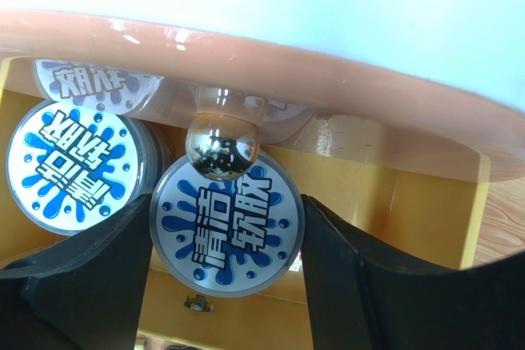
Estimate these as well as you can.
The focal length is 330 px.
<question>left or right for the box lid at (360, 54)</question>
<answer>right</answer>
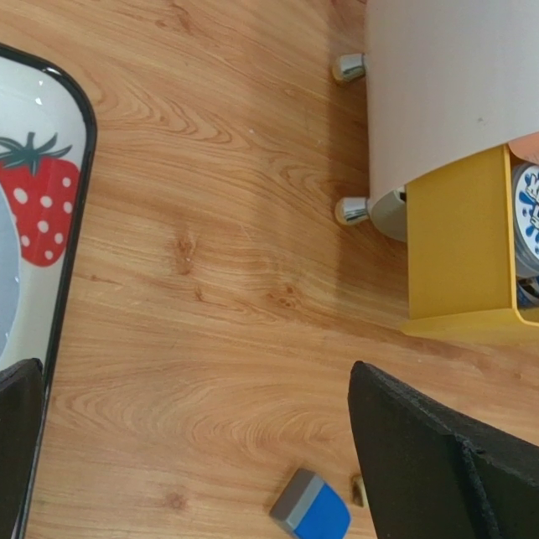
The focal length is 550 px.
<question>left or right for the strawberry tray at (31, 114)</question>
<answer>left</answer>
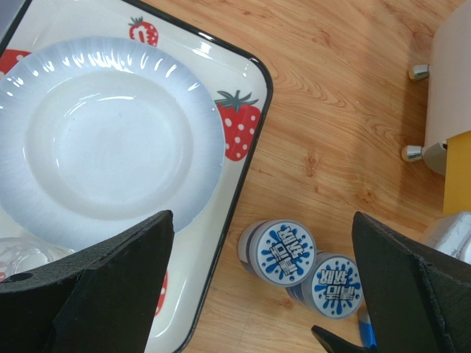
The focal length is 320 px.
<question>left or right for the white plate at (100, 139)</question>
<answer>left</answer>
